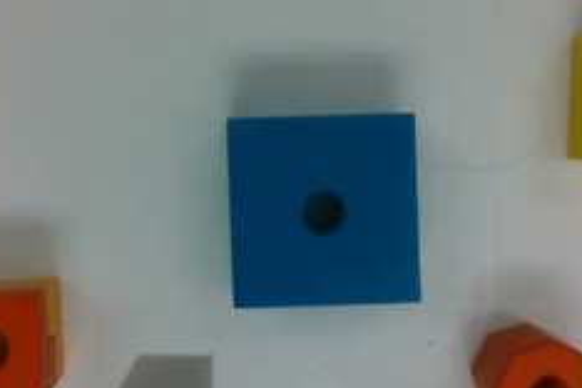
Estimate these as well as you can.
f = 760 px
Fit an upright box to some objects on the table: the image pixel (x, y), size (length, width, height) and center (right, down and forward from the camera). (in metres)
blue square block: [324, 210]; [0.069, 0.068, 0.029]; [0.011, 0.006, 0.295] m

